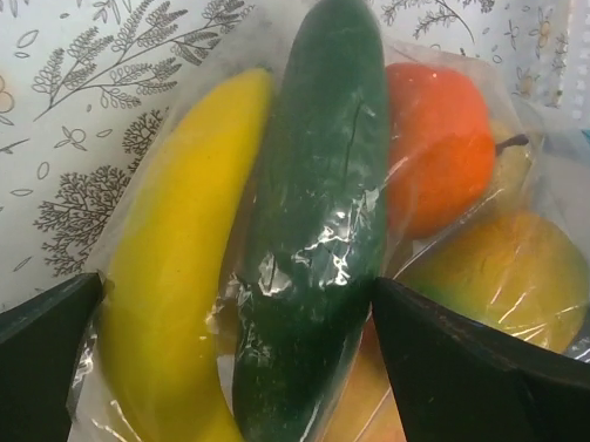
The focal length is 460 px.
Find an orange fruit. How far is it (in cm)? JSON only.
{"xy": [436, 144], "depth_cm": 16.0}
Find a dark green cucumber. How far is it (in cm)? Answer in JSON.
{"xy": [325, 121], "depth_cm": 12.5}
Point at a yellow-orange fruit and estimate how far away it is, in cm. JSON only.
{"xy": [501, 267], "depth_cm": 16.5}
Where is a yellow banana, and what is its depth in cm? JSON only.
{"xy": [168, 250], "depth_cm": 12.2}
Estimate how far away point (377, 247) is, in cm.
13.1
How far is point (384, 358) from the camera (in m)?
0.136
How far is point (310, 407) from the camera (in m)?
0.131
